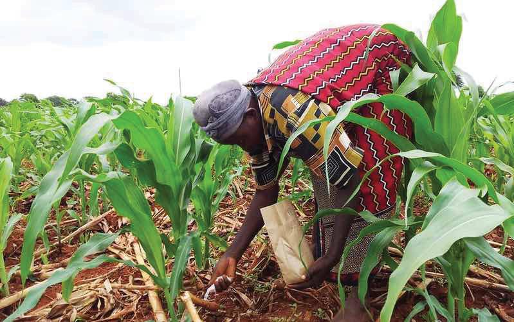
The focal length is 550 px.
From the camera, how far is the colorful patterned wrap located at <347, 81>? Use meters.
2.122 meters
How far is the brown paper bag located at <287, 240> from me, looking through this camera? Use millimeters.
2148 millimeters
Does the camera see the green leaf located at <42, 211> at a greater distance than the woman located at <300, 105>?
No
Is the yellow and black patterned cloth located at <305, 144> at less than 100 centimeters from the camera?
No
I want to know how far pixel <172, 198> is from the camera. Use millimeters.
2100 millimeters
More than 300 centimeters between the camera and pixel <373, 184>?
No
